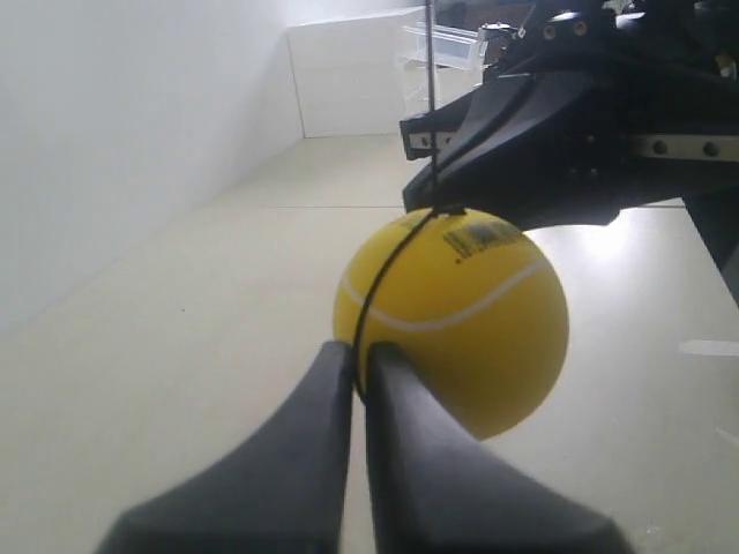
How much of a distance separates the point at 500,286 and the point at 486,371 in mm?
20

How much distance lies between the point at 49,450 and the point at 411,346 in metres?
0.423

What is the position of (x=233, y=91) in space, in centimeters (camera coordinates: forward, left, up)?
(95.7, 22.4, 26.8)

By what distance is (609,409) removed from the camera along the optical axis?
0.399 metres

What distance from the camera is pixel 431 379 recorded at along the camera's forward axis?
129mm

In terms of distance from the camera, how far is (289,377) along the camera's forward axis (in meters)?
0.477

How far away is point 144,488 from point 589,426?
0.305 m

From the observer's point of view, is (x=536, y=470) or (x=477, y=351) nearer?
(x=477, y=351)

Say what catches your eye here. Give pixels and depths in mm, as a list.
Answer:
- ball (462, 324): 129 mm

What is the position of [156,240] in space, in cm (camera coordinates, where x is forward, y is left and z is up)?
(80.4, 29.7, 1.5)

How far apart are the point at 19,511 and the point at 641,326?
48.7 cm

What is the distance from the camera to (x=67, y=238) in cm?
66.1

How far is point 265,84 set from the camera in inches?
41.51

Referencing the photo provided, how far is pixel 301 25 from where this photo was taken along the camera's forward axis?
1.111m

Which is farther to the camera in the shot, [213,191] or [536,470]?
[213,191]

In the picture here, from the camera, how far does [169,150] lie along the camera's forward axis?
81.4 cm

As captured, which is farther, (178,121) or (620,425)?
(178,121)

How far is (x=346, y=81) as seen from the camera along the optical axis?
3.752 feet
